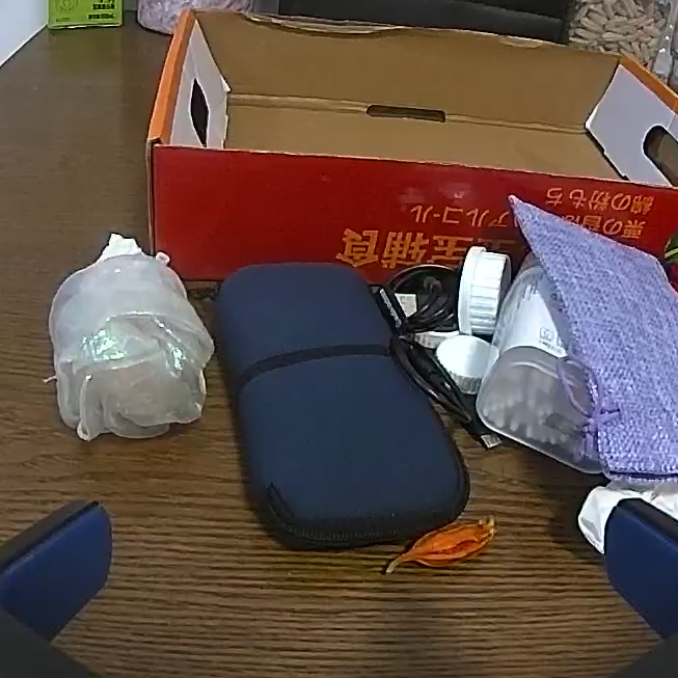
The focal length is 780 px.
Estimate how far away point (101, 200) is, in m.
0.422
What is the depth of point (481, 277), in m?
0.333
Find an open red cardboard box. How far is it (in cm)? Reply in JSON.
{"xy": [450, 234], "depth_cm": 36.4}
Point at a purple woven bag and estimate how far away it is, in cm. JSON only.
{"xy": [626, 348], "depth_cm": 28.4}
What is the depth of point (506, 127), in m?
0.572
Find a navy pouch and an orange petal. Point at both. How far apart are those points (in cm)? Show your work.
Navy pouch: pixel (335, 400), depth ≈ 27.6 cm
Orange petal: pixel (444, 545), depth ≈ 24.9 cm
Offset across the image ≈ 5.9 cm
Depth offset = 27.6 - 24.9 = 2.7 cm
Straight-line distance = √(offset across the image² + depth offset²) = √(5.9² + 2.7²) = 6.5 cm
